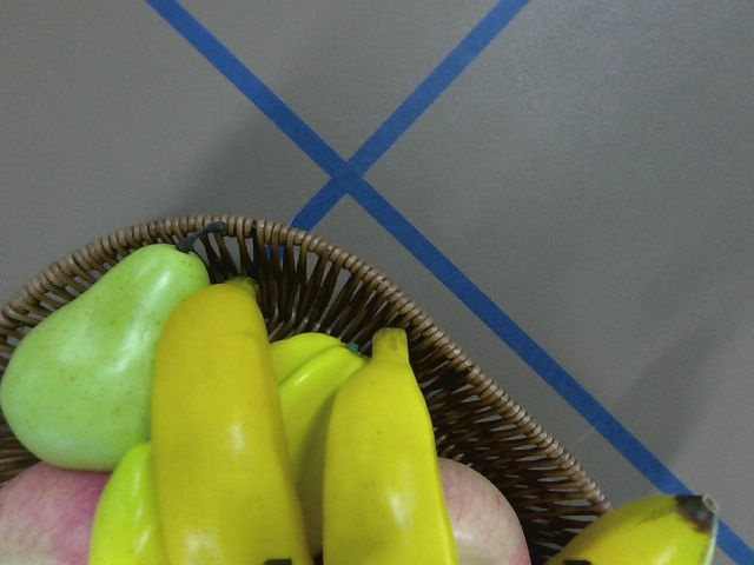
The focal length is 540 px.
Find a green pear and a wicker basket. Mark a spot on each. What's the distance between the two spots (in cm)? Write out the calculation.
Green pear: pixel (77, 381), depth ~ 18.2 cm
Wicker basket: pixel (318, 287), depth ~ 23.1 cm
Offset across the image ~ 8.2 cm
Depth offset = 23.1 - 18.2 = 4.9 cm
Straight-line distance = sqrt(offset across the image**2 + depth offset**2) = sqrt(8.2**2 + 4.9**2) = 9.6 cm
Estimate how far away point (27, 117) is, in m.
0.257
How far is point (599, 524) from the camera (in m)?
0.183
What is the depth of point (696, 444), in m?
0.256
